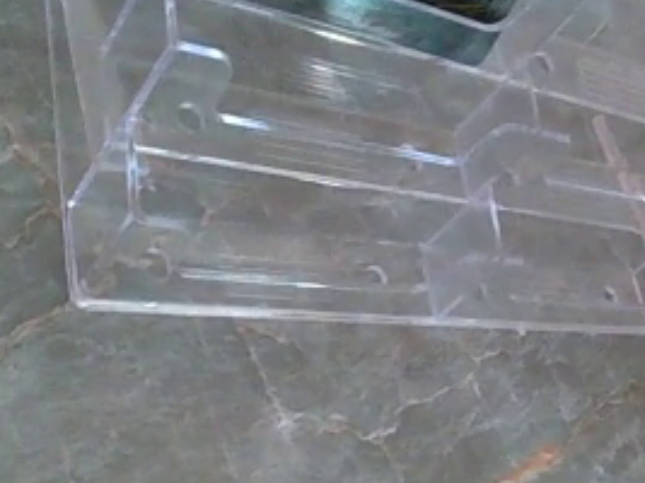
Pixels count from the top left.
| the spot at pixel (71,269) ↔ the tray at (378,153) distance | 9.1 centimeters |
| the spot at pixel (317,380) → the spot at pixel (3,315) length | 7.3 centimeters |
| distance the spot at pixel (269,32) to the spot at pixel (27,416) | 10.8 centimeters |
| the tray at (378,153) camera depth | 25.6 centimeters |
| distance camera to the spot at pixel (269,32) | 23.6 centimeters |
